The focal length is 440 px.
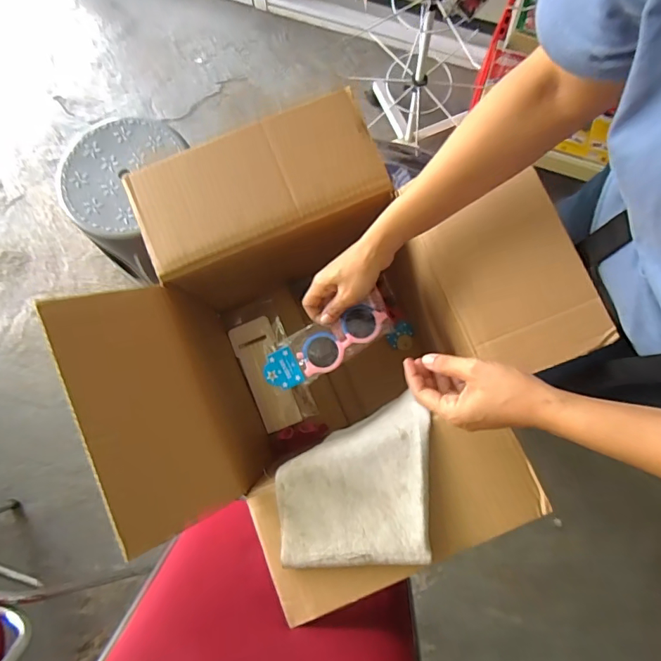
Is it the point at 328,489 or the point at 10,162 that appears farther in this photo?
the point at 10,162

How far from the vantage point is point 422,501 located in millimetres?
470

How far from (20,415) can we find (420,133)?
1.45 m

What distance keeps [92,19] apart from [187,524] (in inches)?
73.95

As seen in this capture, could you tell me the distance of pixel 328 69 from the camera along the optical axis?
1532 mm

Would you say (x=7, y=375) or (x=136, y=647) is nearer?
(x=136, y=647)

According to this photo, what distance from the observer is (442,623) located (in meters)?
1.17

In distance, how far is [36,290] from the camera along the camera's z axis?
4.427 ft

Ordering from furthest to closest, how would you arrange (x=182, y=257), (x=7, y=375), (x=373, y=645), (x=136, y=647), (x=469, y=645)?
1. (x=7, y=375)
2. (x=469, y=645)
3. (x=182, y=257)
4. (x=373, y=645)
5. (x=136, y=647)

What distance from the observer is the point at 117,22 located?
157.8 cm

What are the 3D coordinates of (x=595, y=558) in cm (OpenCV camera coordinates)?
(71.3, 61.3, 117.5)

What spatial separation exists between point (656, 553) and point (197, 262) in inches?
55.83

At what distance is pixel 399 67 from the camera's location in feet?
3.70

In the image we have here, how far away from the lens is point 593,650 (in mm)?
1157

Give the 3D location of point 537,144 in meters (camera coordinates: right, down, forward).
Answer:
(0.189, -0.169, 0.398)

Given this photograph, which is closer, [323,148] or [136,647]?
[136,647]

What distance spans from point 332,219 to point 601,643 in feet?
4.42

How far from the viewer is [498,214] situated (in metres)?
0.51

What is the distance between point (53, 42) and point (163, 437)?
175.8cm

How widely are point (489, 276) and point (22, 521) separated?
1.38m

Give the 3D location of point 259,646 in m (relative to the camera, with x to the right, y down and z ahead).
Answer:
(-0.071, 0.319, 0.441)

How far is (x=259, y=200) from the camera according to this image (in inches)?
21.81

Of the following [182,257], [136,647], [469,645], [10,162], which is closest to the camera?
[136,647]
